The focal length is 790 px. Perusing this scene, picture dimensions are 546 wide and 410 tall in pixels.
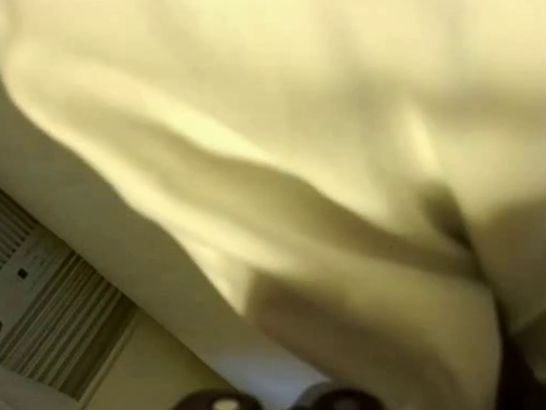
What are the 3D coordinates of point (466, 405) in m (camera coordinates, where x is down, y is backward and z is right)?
(0.035, -0.136, 0.034)

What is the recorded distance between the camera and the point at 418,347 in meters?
0.14

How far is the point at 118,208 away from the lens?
1147mm

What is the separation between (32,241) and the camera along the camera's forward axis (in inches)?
51.12

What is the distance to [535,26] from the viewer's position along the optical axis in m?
0.13

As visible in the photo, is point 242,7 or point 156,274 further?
point 156,274

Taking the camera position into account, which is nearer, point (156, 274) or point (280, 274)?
point (280, 274)

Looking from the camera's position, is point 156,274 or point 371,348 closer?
point 371,348

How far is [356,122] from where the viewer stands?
0.462ft

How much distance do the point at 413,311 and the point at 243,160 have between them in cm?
4.1

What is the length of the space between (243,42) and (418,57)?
31 mm

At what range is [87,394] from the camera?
129.3 centimetres

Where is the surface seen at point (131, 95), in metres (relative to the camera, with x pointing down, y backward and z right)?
(-0.020, -0.148, -0.026)

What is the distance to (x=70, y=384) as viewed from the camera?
127.9 cm

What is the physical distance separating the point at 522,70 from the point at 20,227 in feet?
4.08

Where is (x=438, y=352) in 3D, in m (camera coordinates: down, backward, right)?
(0.026, -0.137, 0.029)

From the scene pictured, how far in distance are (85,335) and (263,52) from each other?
1235 mm

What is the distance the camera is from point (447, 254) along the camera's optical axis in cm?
14.3

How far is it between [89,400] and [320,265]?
4.045 ft

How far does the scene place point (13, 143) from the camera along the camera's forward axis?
116.1cm
